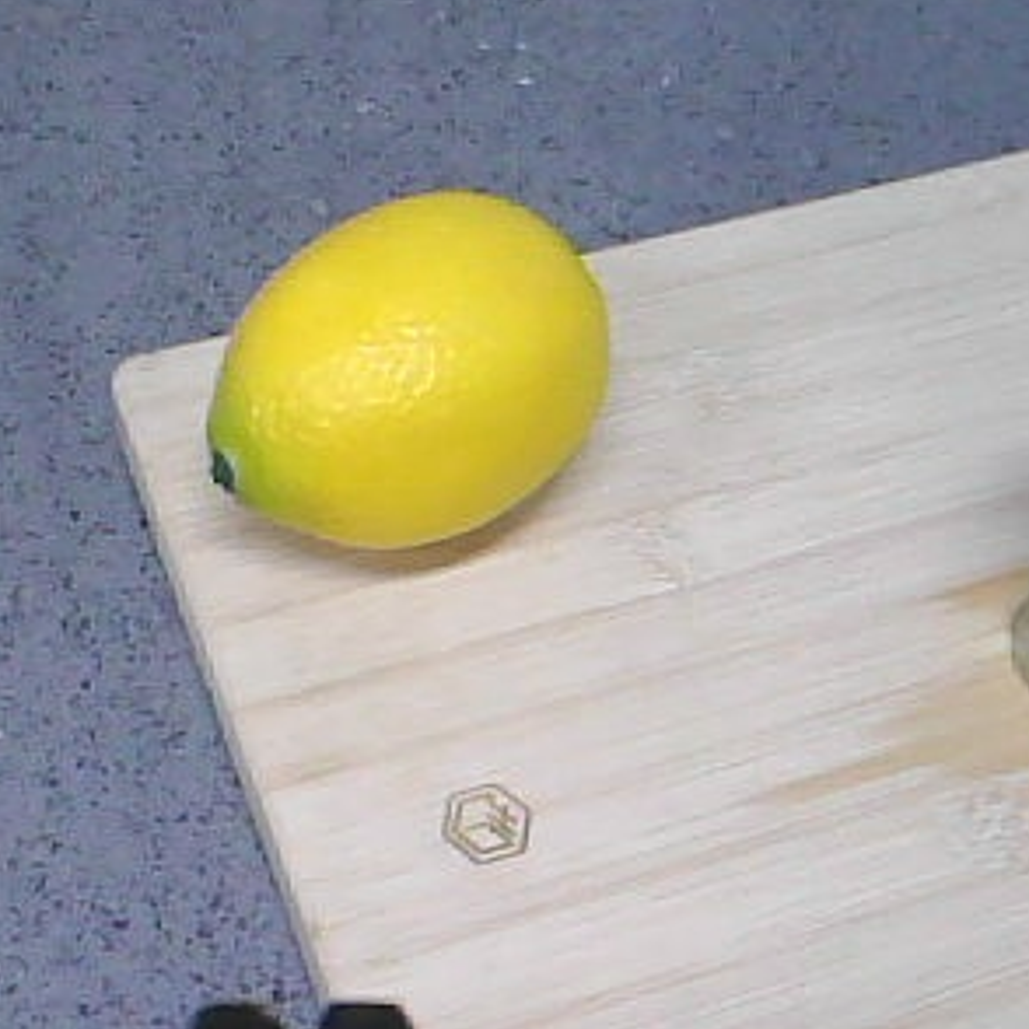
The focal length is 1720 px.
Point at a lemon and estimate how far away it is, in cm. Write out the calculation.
Location: (414, 372)
Endpoints: (357, 545), (474, 193)
Size in the image = sqrt((474 - 357)^2 + (545 - 193)^2) = 371 px
True size: about 7.2 cm
Depth = focal length * true size / size in the image = 1720 * 7.2 / 371 = 33.4 cm
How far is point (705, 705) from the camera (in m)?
0.342
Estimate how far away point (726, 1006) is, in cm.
30.8
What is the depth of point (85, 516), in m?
0.389
